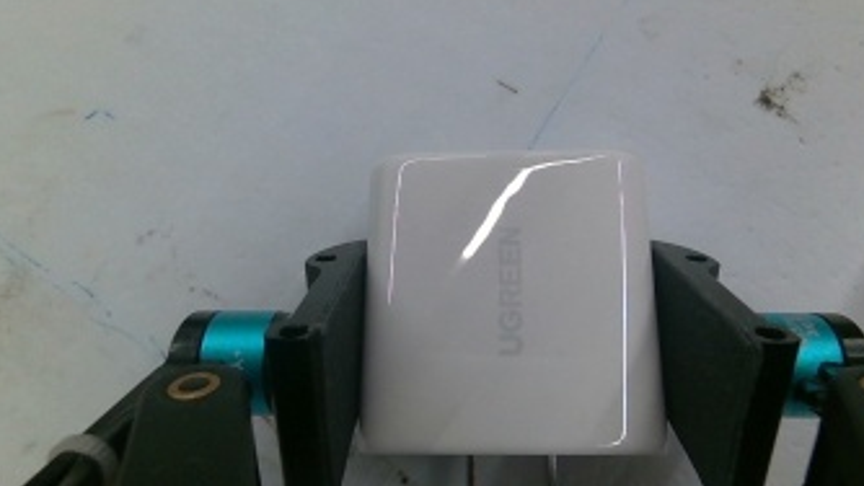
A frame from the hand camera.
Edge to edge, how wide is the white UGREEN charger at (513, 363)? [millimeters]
The breadth of the white UGREEN charger at (513, 363) is about 41 mm.
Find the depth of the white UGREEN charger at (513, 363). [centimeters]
The white UGREEN charger at (513, 363) sits 8 cm from the camera.
